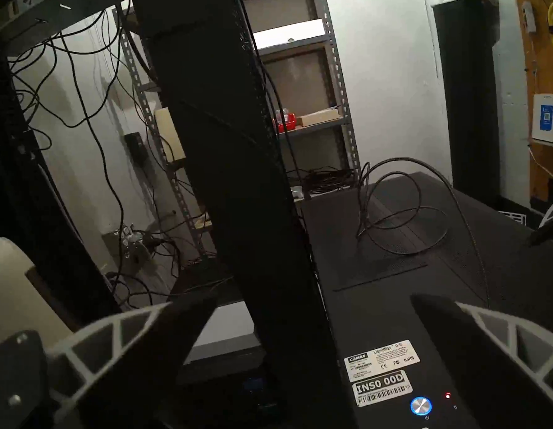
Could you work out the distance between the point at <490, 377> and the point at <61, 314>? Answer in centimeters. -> ~55.2 centimetres
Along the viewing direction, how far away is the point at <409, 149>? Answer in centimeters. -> ~180.2 centimetres
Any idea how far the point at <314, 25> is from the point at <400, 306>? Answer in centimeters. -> ~136.7 centimetres
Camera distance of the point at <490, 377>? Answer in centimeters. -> ~6.1 centimetres
